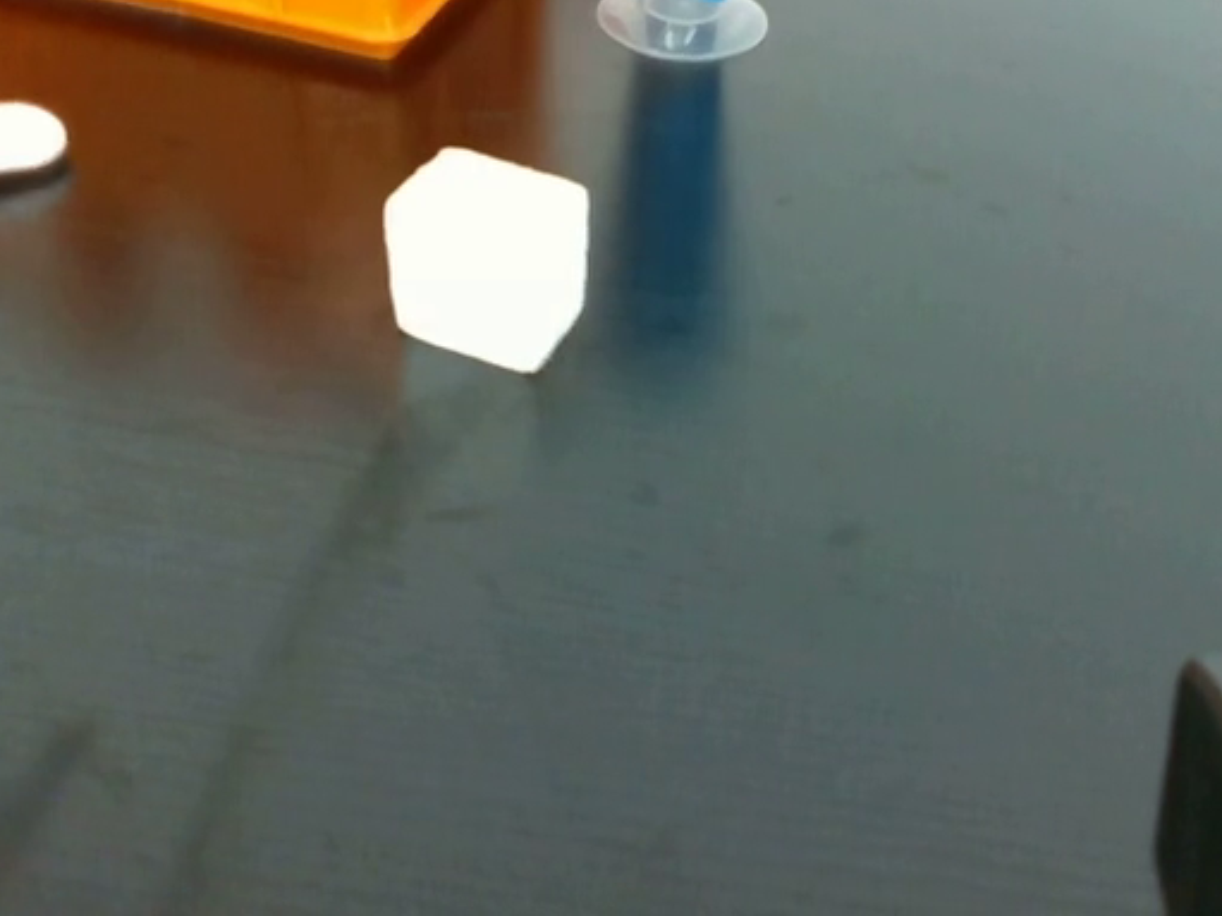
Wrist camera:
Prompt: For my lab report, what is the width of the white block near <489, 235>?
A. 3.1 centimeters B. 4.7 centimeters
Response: B

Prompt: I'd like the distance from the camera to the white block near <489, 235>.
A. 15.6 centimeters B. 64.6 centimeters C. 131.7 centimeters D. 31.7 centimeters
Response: D

